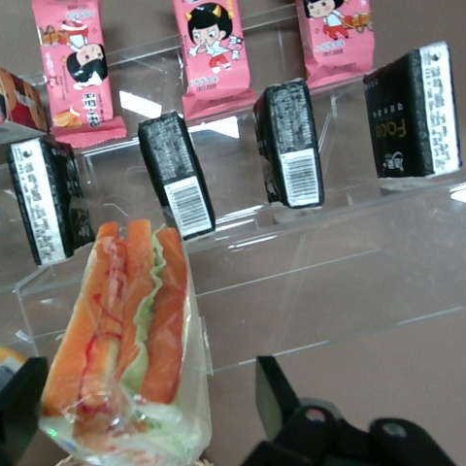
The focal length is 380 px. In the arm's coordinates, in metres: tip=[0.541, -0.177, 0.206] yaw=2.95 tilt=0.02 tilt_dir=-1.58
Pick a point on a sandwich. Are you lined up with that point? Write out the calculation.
Sandwich: pixel (127, 321)
Going straight down, the gripper lands at: (155, 362)
Offset right in the picture ≈ -0.010 m
Offset up in the picture ≈ 0.019 m
Picture right, in the arm's axes = (cos(yaw), sin(yaw)) = (cos(2.95), sin(2.95)) = (-0.982, 0.190)
Picture up, in the arm's axes = (-sin(yaw), cos(yaw)) = (-0.190, -0.982)
Move = offset right × picture right + offset up × picture up = -0.010 × (-0.982, 0.190) + 0.019 × (-0.190, -0.982) = (0.006, -0.021) m
New position = tip + move = (0.541, -0.177) + (0.006, -0.021) = (0.547, -0.198) m
Distance to move = √(0.006² + (-0.021)²) = 0.022 m
Lined up (within 0.02 m)? 0.022 ≥ 0.02, so no
